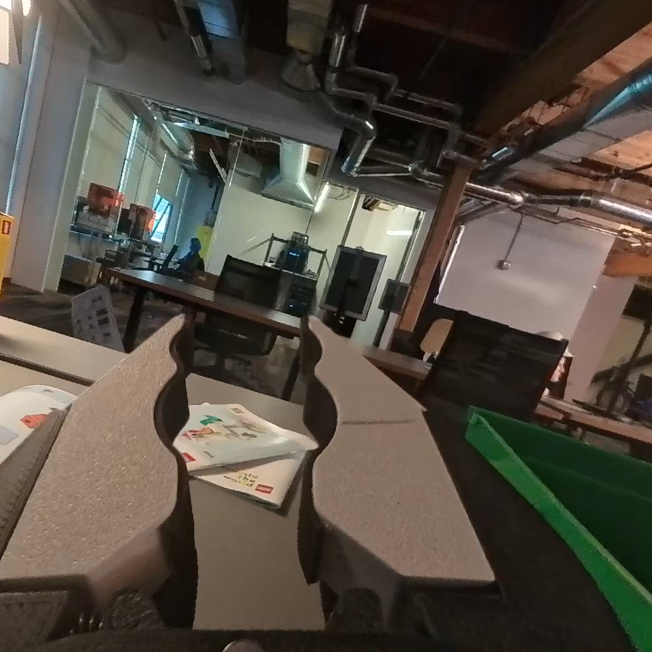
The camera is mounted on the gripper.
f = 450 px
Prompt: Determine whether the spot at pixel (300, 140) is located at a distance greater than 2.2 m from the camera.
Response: Yes.

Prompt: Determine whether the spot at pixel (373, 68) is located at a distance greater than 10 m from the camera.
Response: No.

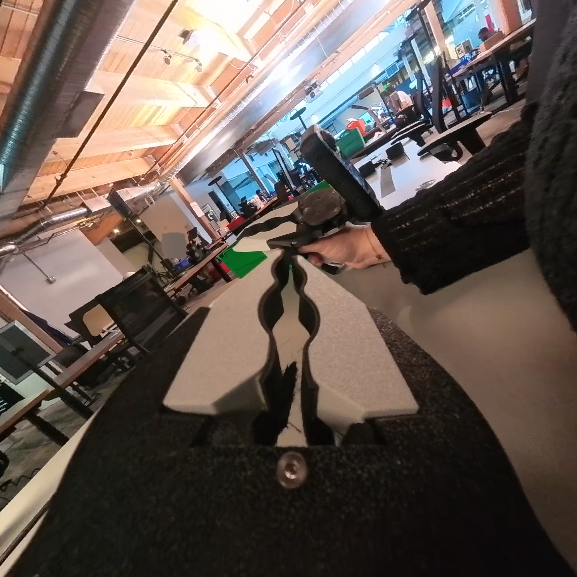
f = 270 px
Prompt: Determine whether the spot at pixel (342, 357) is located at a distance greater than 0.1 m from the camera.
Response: No.

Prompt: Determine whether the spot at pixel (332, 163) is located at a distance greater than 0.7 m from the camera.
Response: No.

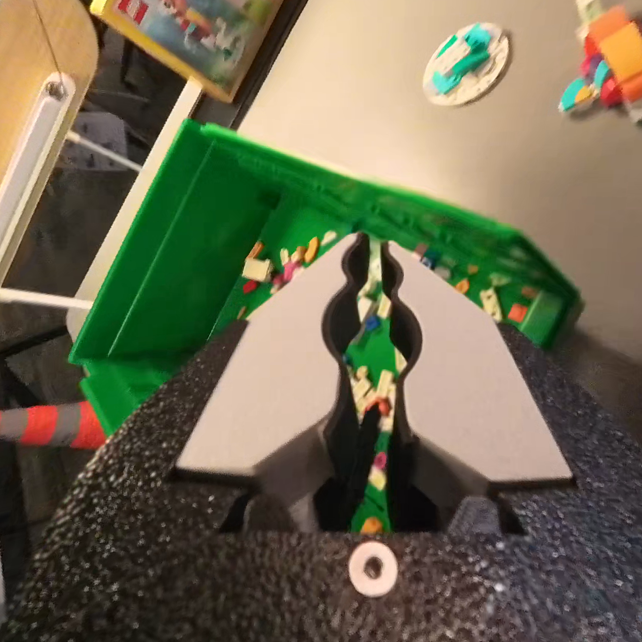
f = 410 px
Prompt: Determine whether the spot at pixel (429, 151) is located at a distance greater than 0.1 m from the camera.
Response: Yes.

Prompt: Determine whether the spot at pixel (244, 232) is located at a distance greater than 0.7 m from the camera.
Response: No.

